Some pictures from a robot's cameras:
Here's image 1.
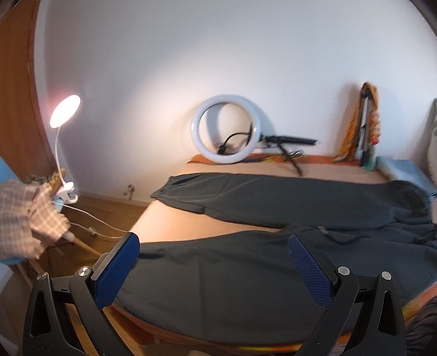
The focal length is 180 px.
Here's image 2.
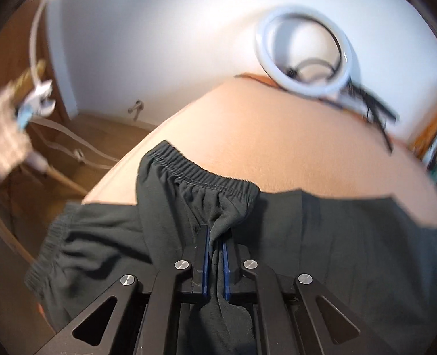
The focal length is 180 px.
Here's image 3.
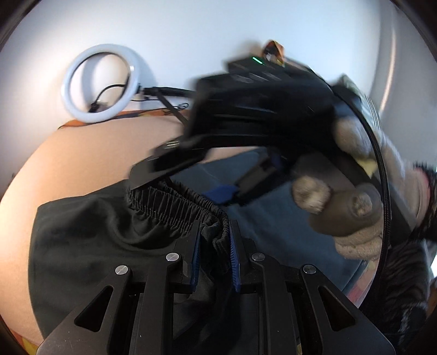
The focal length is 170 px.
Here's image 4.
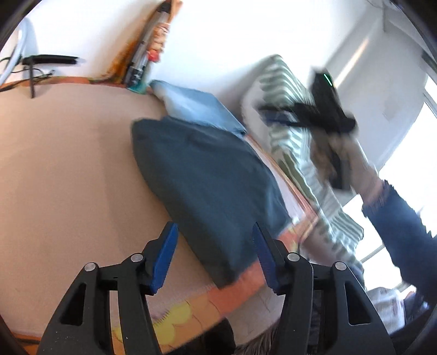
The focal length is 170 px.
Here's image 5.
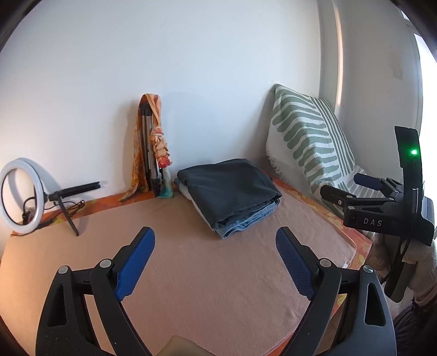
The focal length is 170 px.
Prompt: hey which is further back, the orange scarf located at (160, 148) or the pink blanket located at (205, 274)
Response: The orange scarf.

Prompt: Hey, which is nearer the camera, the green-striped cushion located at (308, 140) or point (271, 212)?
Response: Point (271, 212).

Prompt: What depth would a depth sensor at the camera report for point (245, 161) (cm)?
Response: Approximately 57.8 cm.

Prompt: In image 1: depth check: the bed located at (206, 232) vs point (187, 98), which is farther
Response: Point (187, 98).

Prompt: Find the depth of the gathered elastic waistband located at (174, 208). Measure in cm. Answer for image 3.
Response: Approximately 12.9 cm.

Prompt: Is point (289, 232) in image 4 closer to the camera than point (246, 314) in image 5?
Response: No.

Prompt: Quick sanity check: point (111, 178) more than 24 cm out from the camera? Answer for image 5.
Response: Yes.

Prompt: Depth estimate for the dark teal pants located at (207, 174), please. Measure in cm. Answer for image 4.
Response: Approximately 25.7 cm.

